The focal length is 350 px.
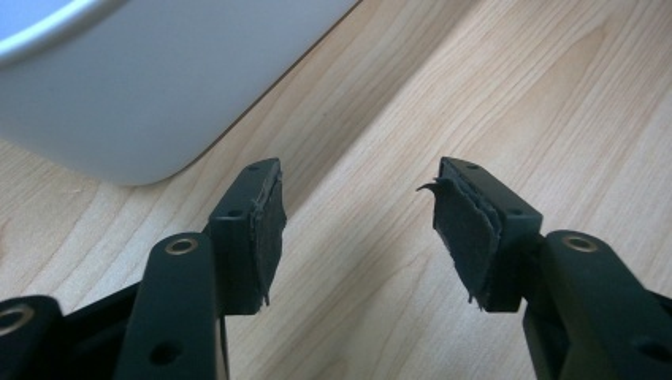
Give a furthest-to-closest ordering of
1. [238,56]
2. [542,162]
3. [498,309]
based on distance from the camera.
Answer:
[542,162] > [238,56] > [498,309]

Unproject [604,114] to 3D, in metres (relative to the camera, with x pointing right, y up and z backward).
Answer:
(0.117, 0.033, -0.149)

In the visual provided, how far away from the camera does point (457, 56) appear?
158mm

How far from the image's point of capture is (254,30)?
113 mm

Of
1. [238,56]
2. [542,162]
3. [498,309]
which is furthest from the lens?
[542,162]

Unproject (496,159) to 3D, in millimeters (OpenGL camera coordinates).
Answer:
(67, 13, -142)

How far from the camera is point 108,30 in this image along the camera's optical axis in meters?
0.07

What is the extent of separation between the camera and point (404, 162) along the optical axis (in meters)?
0.14

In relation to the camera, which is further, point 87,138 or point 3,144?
point 3,144

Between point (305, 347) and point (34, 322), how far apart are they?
0.08 meters

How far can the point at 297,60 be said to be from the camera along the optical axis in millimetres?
157

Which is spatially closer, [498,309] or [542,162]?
[498,309]

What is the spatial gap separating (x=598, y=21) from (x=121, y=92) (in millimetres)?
206

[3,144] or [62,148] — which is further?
[3,144]

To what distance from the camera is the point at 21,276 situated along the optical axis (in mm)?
128

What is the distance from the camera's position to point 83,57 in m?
0.07

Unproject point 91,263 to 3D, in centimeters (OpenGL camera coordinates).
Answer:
(-9.2, -2.8, -12.9)

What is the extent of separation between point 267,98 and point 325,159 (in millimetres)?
39

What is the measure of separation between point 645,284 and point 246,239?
0.15 m

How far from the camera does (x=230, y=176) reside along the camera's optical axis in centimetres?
13.9

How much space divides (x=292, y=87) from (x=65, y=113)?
0.09 metres

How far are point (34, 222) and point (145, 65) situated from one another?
95 mm

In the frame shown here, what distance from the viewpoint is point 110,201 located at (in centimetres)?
13.6
